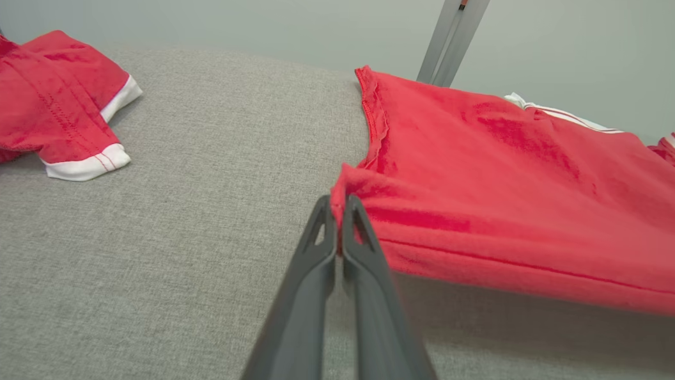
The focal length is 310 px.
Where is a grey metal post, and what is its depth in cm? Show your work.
Location: (456, 26)
Endpoints: (439, 14), (475, 31)
Apparent span = sqrt((475 - 439)**2 + (31 - 14)**2) = 40 px
Actual span ~ 8.0 cm
Depth = focal length * actual span / apparent span = 310 * 8.0 / 40 = 62.0 cm
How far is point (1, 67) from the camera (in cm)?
22.0
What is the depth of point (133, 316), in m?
0.154
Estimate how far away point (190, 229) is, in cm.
19.0
